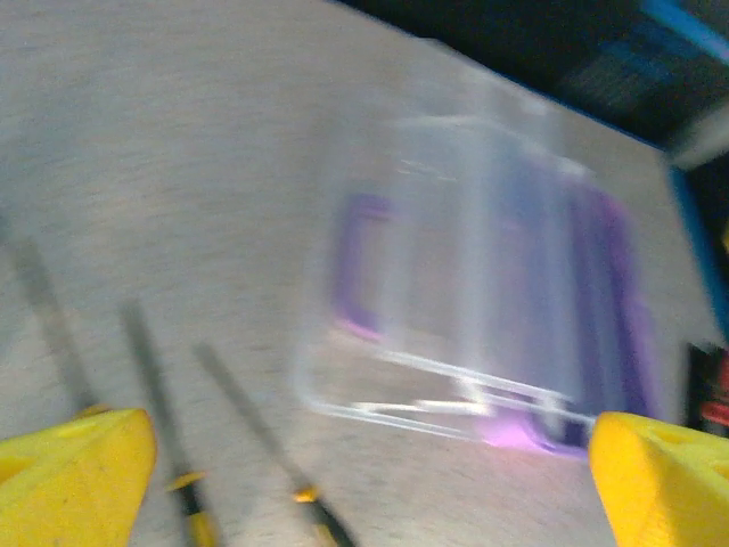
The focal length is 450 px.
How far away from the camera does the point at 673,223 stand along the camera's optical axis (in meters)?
0.670

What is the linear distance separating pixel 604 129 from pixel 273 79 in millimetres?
524

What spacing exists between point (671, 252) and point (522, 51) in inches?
14.05

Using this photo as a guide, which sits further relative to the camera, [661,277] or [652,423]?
[661,277]

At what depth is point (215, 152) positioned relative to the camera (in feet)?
1.152

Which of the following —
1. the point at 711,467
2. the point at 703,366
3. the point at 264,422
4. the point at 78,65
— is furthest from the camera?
the point at 703,366

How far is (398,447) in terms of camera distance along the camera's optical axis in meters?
0.335

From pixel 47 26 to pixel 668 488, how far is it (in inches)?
17.15

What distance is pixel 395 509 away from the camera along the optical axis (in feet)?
1.040

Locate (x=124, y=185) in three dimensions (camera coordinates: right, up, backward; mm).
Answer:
(-168, 62, -309)

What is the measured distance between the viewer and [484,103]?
1.141 ft

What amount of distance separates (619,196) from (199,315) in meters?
0.586

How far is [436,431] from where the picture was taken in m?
0.355

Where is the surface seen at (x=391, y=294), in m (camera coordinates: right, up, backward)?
(0.023, -0.019, -0.381)

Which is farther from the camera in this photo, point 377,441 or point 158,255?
point 377,441

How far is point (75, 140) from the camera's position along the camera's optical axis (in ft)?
0.997

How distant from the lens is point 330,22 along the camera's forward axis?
1.537 feet

